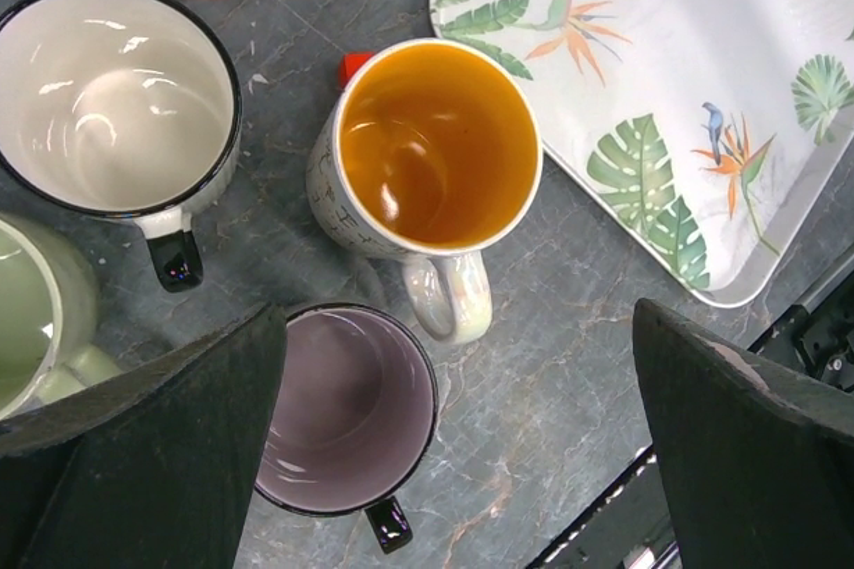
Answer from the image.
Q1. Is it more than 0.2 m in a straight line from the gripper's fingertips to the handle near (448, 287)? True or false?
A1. False.

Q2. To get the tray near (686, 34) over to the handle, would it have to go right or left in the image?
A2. Left.

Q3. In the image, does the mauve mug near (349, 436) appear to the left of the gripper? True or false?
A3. True.

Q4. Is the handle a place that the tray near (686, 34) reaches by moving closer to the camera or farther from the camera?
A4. Closer.

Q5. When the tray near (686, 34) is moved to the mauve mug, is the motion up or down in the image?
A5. Down.

